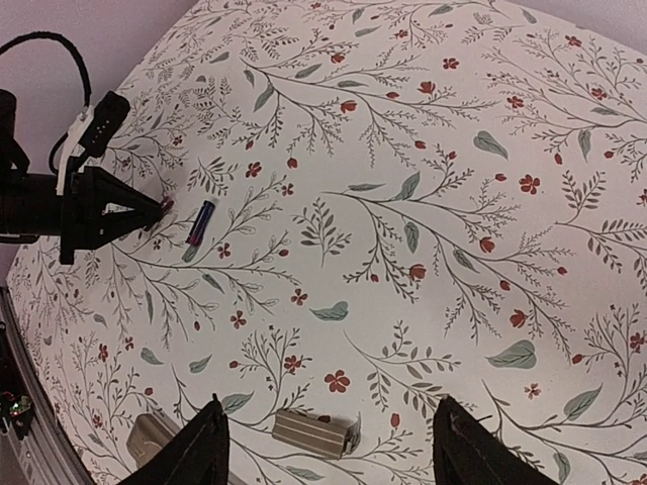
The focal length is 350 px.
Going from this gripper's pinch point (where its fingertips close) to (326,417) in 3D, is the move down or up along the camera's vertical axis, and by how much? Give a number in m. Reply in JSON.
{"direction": "down", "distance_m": 0.071}

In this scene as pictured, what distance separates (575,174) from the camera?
0.704 feet

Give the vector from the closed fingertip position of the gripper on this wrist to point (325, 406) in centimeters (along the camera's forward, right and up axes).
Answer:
(12.7, -0.1, -6.3)

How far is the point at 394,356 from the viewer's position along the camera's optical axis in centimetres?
21.8

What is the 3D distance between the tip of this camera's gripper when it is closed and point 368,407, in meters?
0.135

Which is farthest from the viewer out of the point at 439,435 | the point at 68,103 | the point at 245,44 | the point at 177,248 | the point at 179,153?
the point at 68,103

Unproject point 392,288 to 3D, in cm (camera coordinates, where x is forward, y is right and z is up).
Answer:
(23.4, 4.7, -3.3)

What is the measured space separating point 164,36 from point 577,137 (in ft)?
2.058

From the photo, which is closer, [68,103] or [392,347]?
[392,347]

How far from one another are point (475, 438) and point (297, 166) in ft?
0.854

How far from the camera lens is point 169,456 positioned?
62mm

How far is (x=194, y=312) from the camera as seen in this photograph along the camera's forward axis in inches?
10.97

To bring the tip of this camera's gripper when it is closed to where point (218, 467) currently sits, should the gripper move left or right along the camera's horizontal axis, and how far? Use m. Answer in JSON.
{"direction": "left", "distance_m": 0.032}

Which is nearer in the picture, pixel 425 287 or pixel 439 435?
pixel 439 435

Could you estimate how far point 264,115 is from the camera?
0.330 metres

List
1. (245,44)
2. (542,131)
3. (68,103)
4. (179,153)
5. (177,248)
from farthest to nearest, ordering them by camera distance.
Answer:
(68,103) > (245,44) > (179,153) > (177,248) > (542,131)

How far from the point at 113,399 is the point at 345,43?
17.53 inches

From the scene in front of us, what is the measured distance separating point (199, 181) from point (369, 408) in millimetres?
260

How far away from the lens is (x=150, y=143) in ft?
1.255

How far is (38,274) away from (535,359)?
0.601 meters

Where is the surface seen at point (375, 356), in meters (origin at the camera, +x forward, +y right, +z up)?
(0.222, 0.034, -0.078)

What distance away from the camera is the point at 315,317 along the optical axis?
9.63 inches

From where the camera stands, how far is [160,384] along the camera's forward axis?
0.266m

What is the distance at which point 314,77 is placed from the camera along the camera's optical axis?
0.328 m

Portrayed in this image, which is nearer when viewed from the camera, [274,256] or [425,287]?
[425,287]

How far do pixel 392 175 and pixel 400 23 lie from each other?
19.8cm

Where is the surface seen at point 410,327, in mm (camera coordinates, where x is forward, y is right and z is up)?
(221, 57, -59)
